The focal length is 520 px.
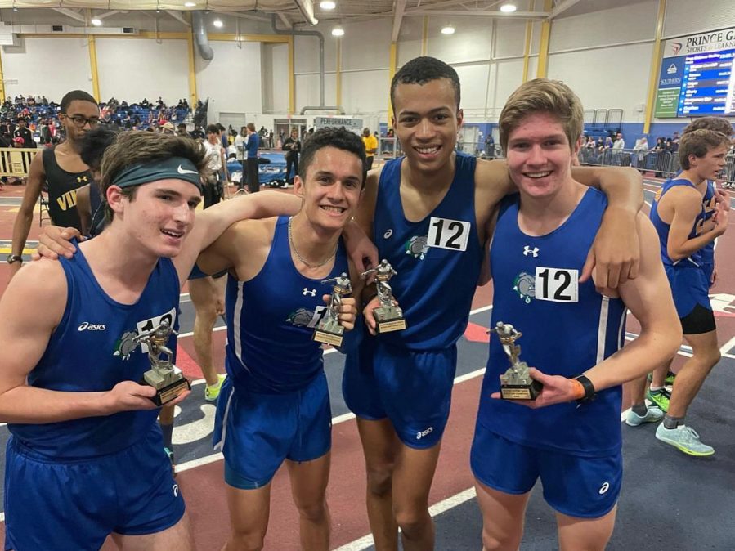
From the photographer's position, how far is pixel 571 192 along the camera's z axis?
7.22 ft

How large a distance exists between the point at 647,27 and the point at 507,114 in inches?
1047

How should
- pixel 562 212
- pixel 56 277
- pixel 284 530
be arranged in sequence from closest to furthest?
pixel 56 277 → pixel 562 212 → pixel 284 530

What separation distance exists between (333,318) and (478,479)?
3.53 ft

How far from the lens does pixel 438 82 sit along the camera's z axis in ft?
8.11

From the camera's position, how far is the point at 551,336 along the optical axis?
222 centimetres

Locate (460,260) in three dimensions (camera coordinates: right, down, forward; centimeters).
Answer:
(47, -8, 263)

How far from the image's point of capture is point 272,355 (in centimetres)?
259

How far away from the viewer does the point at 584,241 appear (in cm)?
213

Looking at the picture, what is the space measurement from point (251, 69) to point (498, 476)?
123 feet

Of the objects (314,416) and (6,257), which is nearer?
(314,416)

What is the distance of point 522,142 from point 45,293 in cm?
187

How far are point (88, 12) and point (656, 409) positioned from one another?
124 ft

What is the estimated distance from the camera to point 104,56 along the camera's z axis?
3417 centimetres

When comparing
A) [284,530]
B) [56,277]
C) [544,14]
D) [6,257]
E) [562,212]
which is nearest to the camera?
[56,277]

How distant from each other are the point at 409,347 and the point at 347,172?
3.14 ft

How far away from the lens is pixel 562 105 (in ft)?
6.76

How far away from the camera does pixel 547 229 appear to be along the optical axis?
2.21 m

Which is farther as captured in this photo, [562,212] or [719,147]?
[719,147]

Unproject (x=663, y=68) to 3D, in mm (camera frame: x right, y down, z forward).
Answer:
(13156, -9212, 23213)

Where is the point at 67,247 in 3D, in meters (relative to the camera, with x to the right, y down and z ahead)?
(-1.11, -0.10, 1.94)

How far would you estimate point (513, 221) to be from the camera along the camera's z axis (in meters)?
2.33

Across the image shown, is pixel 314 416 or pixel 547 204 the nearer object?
pixel 547 204
